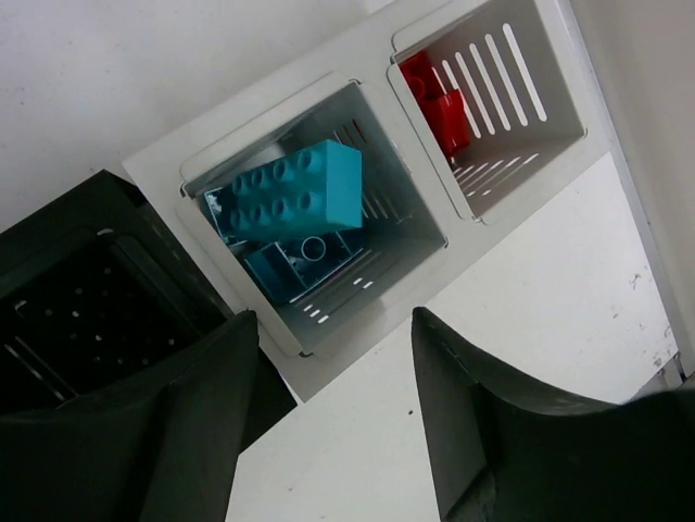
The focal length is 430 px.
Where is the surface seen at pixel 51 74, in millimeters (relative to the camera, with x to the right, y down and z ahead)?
(-161, -102, 230)

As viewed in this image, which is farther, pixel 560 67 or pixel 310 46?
pixel 310 46

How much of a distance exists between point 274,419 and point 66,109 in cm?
20.5

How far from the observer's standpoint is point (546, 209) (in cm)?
36.5

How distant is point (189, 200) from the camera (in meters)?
0.142

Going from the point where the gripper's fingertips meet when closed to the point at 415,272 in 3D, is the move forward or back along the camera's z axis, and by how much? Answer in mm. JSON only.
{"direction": "forward", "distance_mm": 25}

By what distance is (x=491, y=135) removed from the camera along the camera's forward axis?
0.829 feet

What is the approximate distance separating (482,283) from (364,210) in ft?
0.531

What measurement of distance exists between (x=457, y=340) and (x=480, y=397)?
0.036m

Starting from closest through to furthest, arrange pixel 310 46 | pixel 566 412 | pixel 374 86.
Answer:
pixel 566 412 → pixel 374 86 → pixel 310 46

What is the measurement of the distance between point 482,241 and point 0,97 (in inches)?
10.07

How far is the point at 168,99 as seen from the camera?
251 millimetres

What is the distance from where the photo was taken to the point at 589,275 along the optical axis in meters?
0.393

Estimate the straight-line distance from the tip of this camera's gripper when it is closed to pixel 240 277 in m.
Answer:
0.036

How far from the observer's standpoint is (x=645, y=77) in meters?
0.365

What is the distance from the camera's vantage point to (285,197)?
0.582 feet

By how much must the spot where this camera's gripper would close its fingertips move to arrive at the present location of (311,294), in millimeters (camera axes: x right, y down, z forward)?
(-14, -4, 68)

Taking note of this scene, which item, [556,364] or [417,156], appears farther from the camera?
[556,364]

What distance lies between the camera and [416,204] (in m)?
0.180

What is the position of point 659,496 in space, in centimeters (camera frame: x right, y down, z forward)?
(2.7, 2.0, 3.6)

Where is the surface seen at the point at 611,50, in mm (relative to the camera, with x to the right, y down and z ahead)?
(231, -187, 373)

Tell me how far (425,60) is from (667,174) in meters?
0.294

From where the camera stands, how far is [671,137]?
1.236 ft

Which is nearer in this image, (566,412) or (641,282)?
(566,412)

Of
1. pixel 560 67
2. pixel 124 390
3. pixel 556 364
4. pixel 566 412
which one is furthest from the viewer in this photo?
pixel 556 364

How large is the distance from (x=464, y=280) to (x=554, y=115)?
15.8 centimetres

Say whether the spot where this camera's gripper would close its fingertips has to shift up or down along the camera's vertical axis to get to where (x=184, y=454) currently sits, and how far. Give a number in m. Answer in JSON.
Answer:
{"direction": "down", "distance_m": 0.018}
